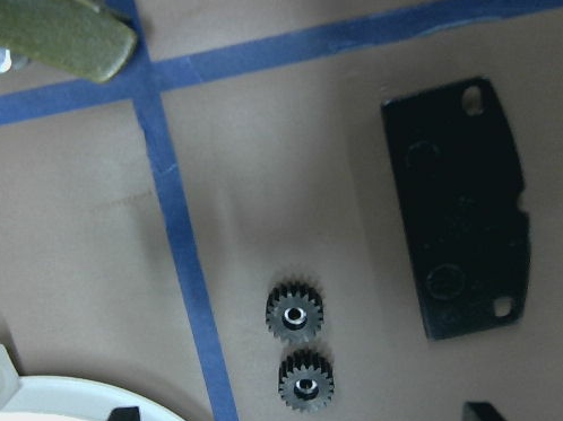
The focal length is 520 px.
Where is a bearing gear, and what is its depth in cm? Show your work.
Position in the image: (305, 371)
Opposite edges: (279, 380), (332, 380)
Size in pixels = 332 - 279 = 53 px
True size ~ 2.1 cm
Depth = focal length * true size / size in pixels = 520 * 2.1 / 53 = 20.6 cm
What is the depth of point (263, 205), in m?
0.191
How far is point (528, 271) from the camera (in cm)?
18.5
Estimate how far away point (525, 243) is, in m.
0.181
